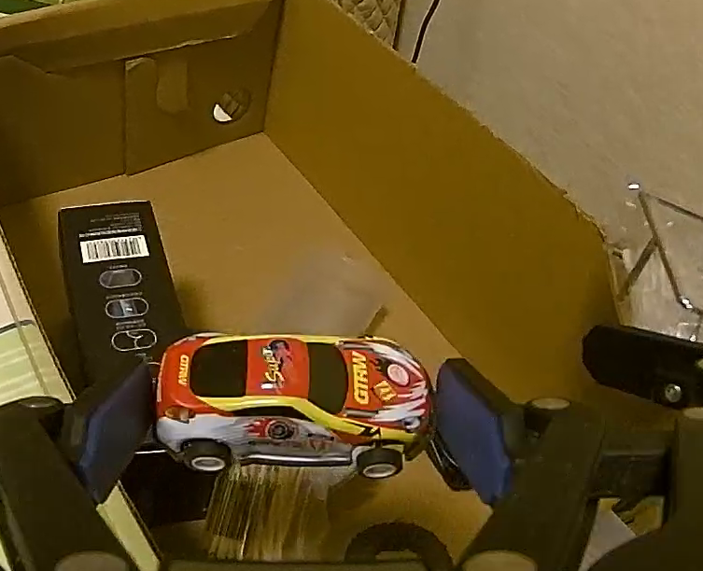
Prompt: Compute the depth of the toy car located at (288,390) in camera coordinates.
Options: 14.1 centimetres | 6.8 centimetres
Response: 14.1 centimetres

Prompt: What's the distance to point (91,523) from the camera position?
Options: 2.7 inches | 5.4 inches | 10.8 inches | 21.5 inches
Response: 2.7 inches

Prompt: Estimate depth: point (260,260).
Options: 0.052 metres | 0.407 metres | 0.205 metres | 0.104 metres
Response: 0.407 metres

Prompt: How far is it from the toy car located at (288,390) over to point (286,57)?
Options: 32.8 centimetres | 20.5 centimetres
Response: 32.8 centimetres

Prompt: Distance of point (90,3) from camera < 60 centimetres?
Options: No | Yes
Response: Yes

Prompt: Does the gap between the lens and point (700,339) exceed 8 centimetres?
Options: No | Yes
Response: Yes

